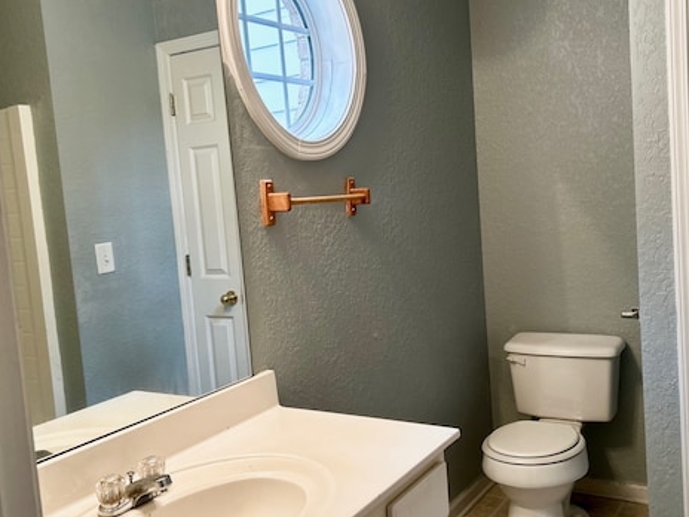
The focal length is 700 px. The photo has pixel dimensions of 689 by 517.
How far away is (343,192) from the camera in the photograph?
2116 mm

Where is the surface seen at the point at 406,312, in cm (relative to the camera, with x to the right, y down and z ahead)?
(22, 19, 243)

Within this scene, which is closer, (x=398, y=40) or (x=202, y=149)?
(x=202, y=149)

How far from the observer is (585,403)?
8.60ft

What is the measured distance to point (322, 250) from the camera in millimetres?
2022

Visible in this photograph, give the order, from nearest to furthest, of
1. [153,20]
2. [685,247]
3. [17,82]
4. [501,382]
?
[17,82], [153,20], [685,247], [501,382]

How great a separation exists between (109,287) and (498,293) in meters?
1.95

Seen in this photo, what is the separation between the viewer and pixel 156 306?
5.12ft

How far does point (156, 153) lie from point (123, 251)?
236 millimetres

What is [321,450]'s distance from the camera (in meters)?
1.48

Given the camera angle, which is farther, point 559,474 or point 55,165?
point 559,474

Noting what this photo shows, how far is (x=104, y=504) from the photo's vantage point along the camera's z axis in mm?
1289

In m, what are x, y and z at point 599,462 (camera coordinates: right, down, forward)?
(1.07, 0.86, 2.91)

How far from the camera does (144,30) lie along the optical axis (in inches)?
60.9

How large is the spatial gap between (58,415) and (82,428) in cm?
7

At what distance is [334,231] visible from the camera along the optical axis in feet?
6.80

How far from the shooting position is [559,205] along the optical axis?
2.84 meters

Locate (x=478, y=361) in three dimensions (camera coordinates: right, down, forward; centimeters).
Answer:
(58, 44, 299)

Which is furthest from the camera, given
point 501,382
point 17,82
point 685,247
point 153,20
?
point 501,382

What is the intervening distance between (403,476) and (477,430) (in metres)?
1.74

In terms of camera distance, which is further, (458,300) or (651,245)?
(458,300)

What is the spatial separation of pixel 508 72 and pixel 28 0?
2031mm

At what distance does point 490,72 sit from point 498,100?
123 millimetres
